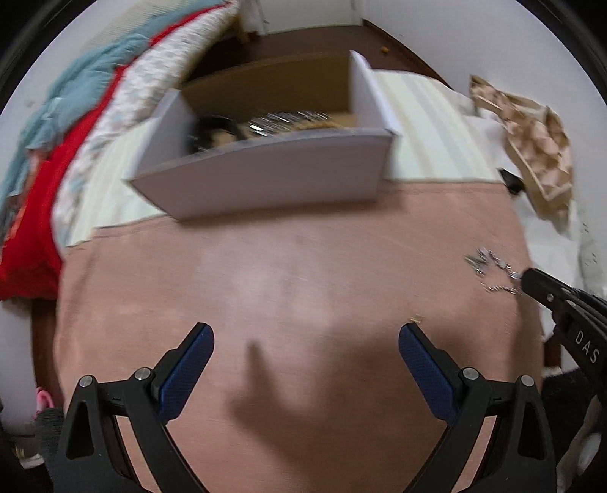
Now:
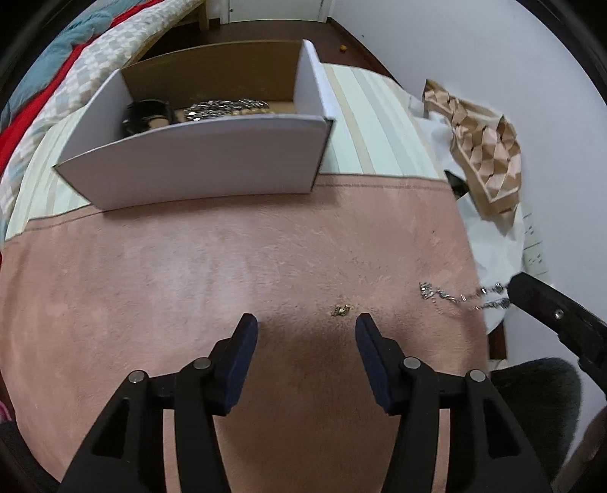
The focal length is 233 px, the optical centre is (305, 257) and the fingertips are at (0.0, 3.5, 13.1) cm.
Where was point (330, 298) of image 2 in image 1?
[400, 299]
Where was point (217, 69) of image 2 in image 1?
[273, 83]
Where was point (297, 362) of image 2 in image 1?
[369, 361]
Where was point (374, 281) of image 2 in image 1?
[440, 283]
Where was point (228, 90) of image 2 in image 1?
[285, 103]
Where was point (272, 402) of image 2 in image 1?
[343, 400]
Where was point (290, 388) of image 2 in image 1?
[360, 386]
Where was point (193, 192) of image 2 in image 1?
[267, 201]
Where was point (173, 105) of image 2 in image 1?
[235, 120]
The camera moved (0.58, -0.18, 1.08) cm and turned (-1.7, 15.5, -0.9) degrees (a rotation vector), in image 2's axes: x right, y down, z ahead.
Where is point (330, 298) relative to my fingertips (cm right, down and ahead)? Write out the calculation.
In image 1: (400, 299)
Lens distortion: small
With the camera's turn undone = (400, 299) rotated by (1.7, -15.5, 0.9) degrees = (331, 290)
Disparity in y = 290 − 298 = -8 px, too small to triangulate
Depth ≈ 14.3 cm
Right of the camera = (x − centre x) × depth / focal length = (330 − 305) × 14.3 / 233 = 1.5 cm
Down from the camera = (y − centre y) × depth / focal length = (298 − 257) × 14.3 / 233 = 2.5 cm
From the fingertips = (right, down, depth) − fingertips = (1.5, 2.5, 14.3) − (0.0, 3.5, 13.1) = (1.5, -1.0, 1.2) cm
If I closed now, would that point be between the fingertips? maybe
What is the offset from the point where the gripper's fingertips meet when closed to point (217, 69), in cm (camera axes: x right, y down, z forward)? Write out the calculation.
In image 1: (273, 83)
Lens distortion: too large to triangulate
Depth ≈ 14.1 cm
Right of the camera ≈ -7.6 cm
Down from the camera ≈ -16.2 cm
From the fingertips = (right, down, depth) − fingertips = (-7.6, -16.2, 14.1) − (0.0, 3.5, 13.1) = (-7.6, -19.7, 1.0) cm
If I closed now, would that point be between the fingertips? no
